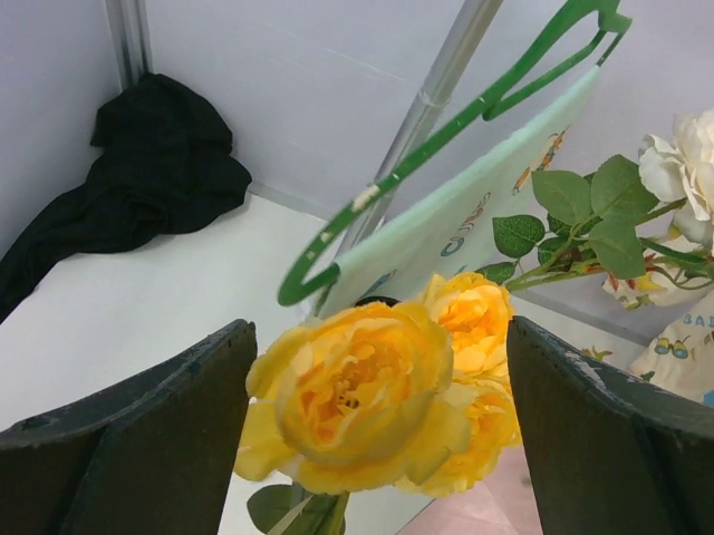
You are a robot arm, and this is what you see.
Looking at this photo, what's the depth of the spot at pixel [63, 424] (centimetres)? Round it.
approximately 7cm
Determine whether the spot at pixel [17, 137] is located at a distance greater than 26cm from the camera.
yes
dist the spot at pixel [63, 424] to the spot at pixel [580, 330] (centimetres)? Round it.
approximately 74cm
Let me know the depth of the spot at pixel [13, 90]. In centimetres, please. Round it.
approximately 49cm
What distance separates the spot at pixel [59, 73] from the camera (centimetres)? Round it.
approximately 54cm
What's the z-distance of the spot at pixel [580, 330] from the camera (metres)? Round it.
approximately 0.71m
